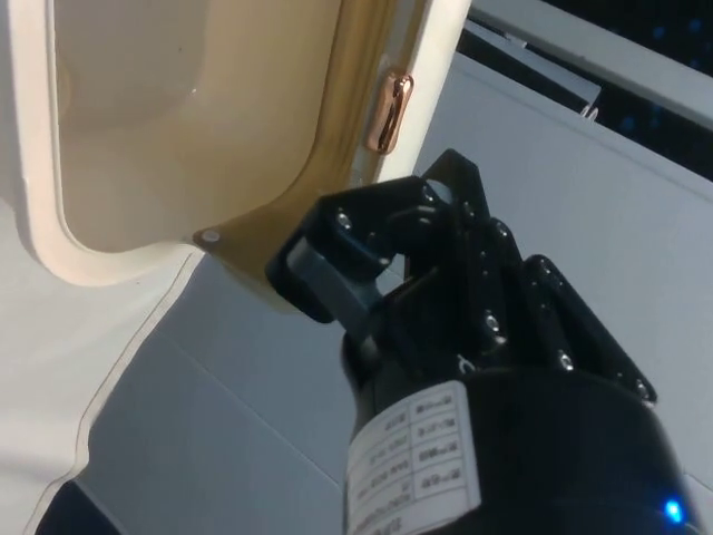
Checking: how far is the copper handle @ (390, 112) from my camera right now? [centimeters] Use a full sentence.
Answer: Along the camera's viewing axis, the copper handle @ (390, 112) is 33.0 cm out.
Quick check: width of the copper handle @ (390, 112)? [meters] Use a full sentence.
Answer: The real-world width of the copper handle @ (390, 112) is close to 0.014 m.
